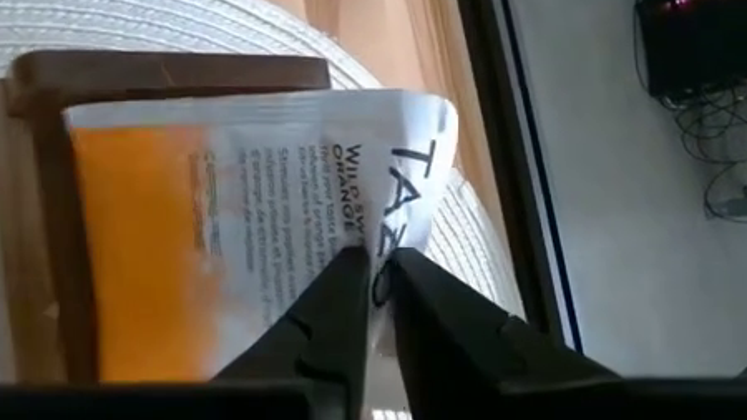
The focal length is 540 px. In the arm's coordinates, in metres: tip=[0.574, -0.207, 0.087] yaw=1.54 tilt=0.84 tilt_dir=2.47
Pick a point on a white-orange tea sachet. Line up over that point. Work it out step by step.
White-orange tea sachet: pixel (209, 223)
Going straight down, the gripper lands at: (228, 292)
Gap right in the image ≈ -0.033 m
Gap up in the image ≈ 0.008 m
Image right, in the arm's axes = (cos(yaw), sin(yaw)) = (cos(1.54), sin(1.54)) = (0.031, 1.000)
Image up, in the arm's axes = (-sin(yaw), cos(yaw)) = (-1.000, 0.031)
Move = gap right × image right + gap up × image up = -0.033 × (0.031, 1.000) + 0.008 × (-1.000, 0.031) = (-0.009, -0.033) m
New position = tip + move = (0.574, -0.207) + (-0.009, -0.033) = (0.565, -0.240) m
Length of the move = √((-0.009)² + (-0.033)²) = 0.034 m
Lined up before the move (within 0.02 m)? 0.034 ≥ 0.02, so no
